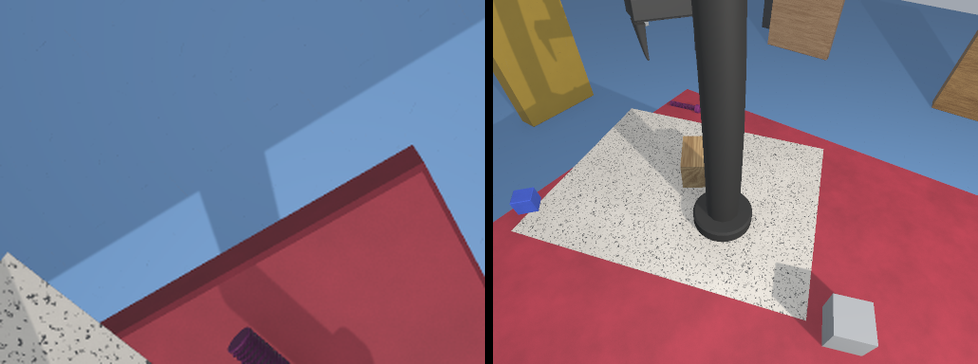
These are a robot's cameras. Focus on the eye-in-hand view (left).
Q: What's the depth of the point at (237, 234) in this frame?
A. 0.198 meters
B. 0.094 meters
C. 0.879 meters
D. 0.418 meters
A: C.
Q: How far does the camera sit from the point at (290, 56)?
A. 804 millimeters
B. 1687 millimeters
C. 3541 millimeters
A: A.
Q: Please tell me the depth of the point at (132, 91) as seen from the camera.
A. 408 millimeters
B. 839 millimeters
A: B.
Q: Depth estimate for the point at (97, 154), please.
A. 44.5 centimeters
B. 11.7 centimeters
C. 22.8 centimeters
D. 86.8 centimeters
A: D.
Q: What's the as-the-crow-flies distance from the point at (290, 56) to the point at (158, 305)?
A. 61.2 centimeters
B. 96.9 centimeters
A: A.
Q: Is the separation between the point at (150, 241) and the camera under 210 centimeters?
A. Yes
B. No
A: A.
